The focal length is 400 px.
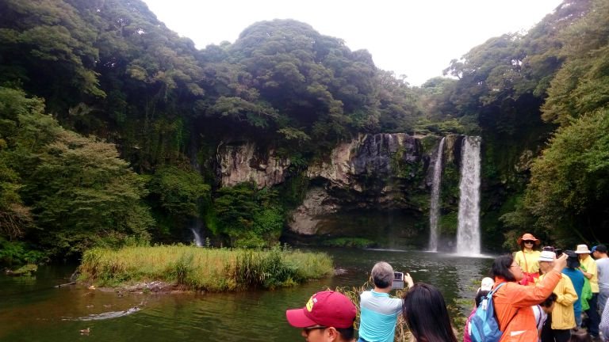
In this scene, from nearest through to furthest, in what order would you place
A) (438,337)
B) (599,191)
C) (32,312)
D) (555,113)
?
1. (438,337)
2. (32,312)
3. (599,191)
4. (555,113)

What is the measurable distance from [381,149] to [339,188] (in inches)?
154

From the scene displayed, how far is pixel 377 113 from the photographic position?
27.5 m

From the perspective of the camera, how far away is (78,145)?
604 inches

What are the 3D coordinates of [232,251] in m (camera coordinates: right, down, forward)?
(-2.57, 2.88, 14.13)

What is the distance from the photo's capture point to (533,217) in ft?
61.0

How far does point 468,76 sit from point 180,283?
1024 inches

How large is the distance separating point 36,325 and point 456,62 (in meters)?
29.4

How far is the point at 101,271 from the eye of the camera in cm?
1086

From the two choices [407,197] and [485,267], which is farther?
[407,197]

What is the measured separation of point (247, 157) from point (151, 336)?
20.1 meters

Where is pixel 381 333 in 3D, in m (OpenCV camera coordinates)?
(0.62, 1.32, 3.19)

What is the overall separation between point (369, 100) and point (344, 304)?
27254mm

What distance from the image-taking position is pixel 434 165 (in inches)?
1043

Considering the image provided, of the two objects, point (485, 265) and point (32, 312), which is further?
point (485, 265)

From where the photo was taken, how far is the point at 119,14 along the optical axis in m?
22.1

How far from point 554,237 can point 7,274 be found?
20.1 meters

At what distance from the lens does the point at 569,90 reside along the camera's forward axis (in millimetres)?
15227

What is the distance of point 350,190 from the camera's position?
1064 inches

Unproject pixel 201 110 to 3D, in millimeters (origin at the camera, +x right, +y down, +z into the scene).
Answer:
(-6506, -3843, 25031)

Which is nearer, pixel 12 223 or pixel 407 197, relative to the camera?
pixel 12 223

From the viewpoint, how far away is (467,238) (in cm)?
2559

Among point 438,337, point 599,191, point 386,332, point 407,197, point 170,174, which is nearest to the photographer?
point 438,337
